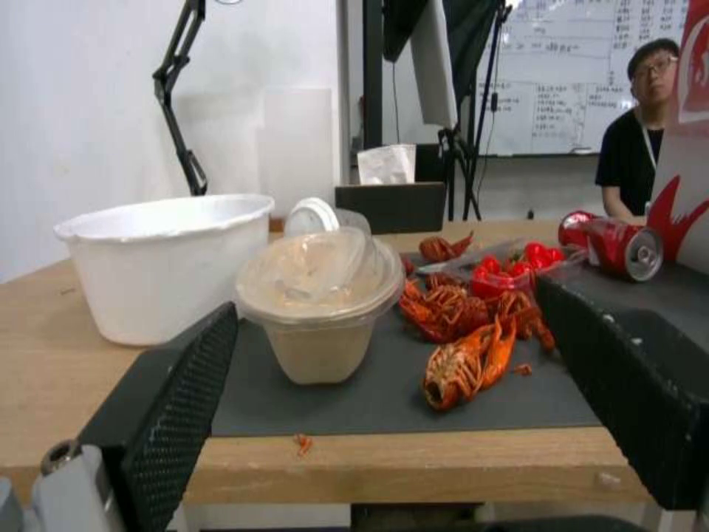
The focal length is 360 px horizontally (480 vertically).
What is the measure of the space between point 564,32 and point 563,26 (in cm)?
2.3

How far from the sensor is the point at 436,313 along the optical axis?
0.370 meters

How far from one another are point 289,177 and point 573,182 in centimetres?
253.3

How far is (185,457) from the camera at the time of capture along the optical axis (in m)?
0.089

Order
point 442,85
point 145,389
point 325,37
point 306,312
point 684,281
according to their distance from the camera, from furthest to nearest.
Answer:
point 442,85 > point 325,37 > point 684,281 > point 306,312 > point 145,389

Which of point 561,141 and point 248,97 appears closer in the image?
point 248,97

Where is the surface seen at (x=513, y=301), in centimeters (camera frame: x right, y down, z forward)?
(16.1, 2.3, 36.5)

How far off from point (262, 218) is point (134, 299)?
13.5cm

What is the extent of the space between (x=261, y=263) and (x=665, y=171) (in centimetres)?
60.4

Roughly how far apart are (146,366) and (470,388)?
22.7 cm

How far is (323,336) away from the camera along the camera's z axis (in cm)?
26.2

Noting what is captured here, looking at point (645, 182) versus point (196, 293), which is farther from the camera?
point (645, 182)

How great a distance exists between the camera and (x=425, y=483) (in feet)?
0.732

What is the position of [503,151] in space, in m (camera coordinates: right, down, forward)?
(0.983, -0.590, 2.386)

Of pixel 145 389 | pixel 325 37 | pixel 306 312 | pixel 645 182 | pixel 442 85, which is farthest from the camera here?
pixel 645 182

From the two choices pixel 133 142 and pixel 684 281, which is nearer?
pixel 684 281

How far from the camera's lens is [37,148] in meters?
0.803

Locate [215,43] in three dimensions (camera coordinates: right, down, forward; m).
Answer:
(-0.299, -0.364, 0.771)

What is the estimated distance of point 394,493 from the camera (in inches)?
8.85

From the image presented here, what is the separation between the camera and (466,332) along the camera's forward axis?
34.6 centimetres

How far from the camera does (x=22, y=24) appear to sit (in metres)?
0.757

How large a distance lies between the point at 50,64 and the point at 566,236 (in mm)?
1051

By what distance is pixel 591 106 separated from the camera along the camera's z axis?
2.334 metres
